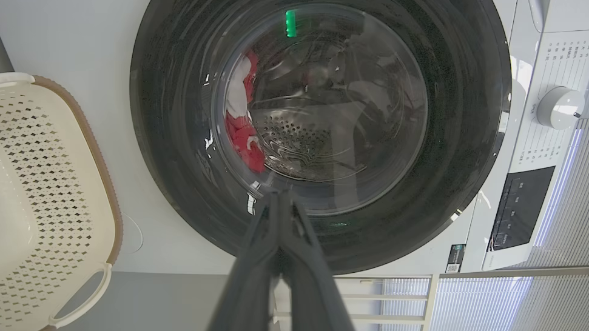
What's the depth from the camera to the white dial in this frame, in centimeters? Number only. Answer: 35.1
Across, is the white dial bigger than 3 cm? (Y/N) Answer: Y
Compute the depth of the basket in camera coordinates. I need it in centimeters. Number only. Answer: 40.3
